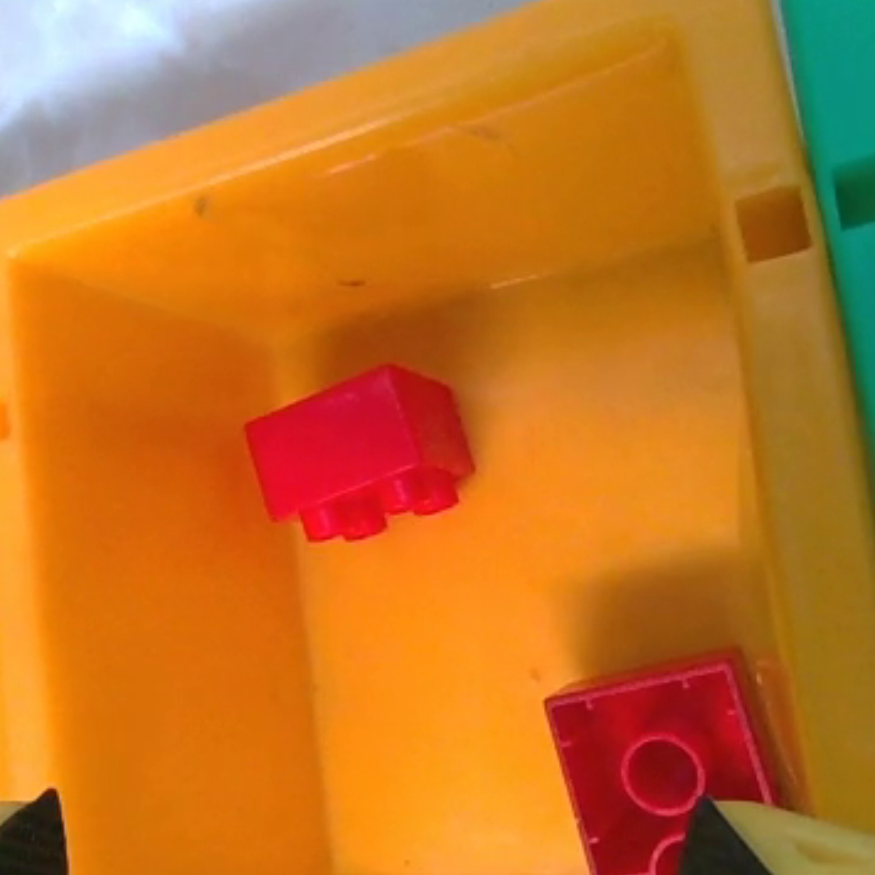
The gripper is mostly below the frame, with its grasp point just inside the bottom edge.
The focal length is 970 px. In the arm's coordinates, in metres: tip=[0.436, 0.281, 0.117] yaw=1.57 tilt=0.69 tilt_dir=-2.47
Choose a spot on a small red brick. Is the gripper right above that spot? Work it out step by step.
Small red brick: at (363, 452)
Where the gripper would land: (577, 727)
Error right in the picture: about -0.035 m
Error up in the picture: about 0.047 m
Picture right, in the arm's axes = (cos(yaw), sin(yaw)) = (cos(1.57), sin(1.57)) = (0.001, 1.000)
Picture up, in the arm's axes = (-sin(yaw), cos(yaw)) = (-1.000, 0.001)
Move = error right * picture right + error up * picture up = -0.035 * (0.001, 1.000) + 0.047 * (-1.000, 0.001) = (-0.047, -0.035) m
New position = tip + move = (0.436, 0.281) + (-0.047, -0.035) = (0.389, 0.246) m
Length of the move = sqrt((-0.047)^2 + (-0.035)^2) = 0.059 m
Lined up (within 0.02 m)? 0.059 >= 0.02, so no
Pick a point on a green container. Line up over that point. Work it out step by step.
Green container: at (868, 378)
Where the gripper would land: (577, 727)
Error right in the picture: about 0.044 m
Error up in the picture: about 0.047 m
Picture right, in the arm's axes = (cos(yaw), sin(yaw)) = (cos(1.57), sin(1.57)) = (0.001, 1.000)
Picture up, in the arm's axes = (-sin(yaw), cos(yaw)) = (-1.000, 0.001)
Move = error right * picture right + error up * picture up = 0.044 * (0.001, 1.000) + 0.047 * (-1.000, 0.001) = (-0.047, 0.044) m
New position = tip + move = (0.436, 0.281) + (-0.047, 0.044) = (0.389, 0.325) m
Length of the move = sqrt((-0.047)^2 + 0.044^2) = 0.064 m
Lined up before the move (within 0.02 m)? 0.064 >= 0.02, so no
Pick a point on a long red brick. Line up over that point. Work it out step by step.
Long red brick: at (659, 822)
Where the gripper would land: (577, 727)
Error right in the picture: about 0.012 m
Error up in the picture: about -0.015 m
Picture right, in the arm's axes = (cos(yaw), sin(yaw)) = (cos(1.57), sin(1.57)) = (0.001, 1.000)
Picture up, in the arm's axes = (-sin(yaw), cos(yaw)) = (-1.000, 0.001)
Move = error right * picture right + error up * picture up = 0.012 * (0.001, 1.000) + (-0.015) * (-1.000, 0.001) = (0.015, 0.012) m
New position = tip + move = (0.436, 0.281) + (0.015, 0.012) = (0.451, 0.293) m
Length of the move = sqrt(0.015^2 + 0.012^2) = 0.019 m
Lined up before the move (within 0.02 m)? 0.019 < 0.02, so yes
